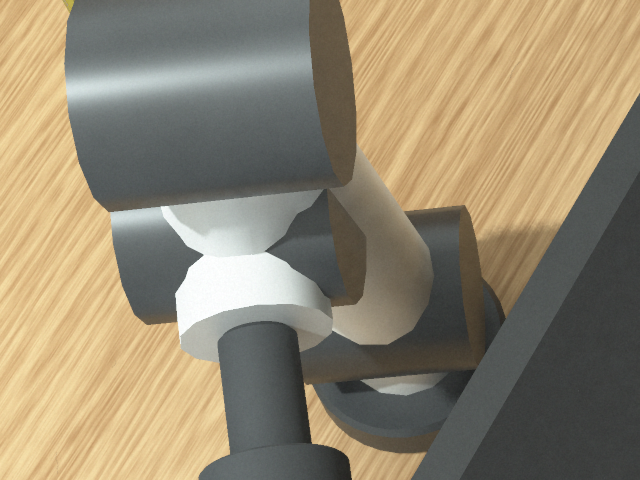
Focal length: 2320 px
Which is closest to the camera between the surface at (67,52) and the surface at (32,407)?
surface at (67,52)

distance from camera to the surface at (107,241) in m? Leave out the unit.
1.73

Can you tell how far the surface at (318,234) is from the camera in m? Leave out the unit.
1.20

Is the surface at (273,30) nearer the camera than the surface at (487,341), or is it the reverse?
surface at (273,30)

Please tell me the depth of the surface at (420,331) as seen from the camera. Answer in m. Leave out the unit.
1.49

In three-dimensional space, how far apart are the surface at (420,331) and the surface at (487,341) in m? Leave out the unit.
0.11

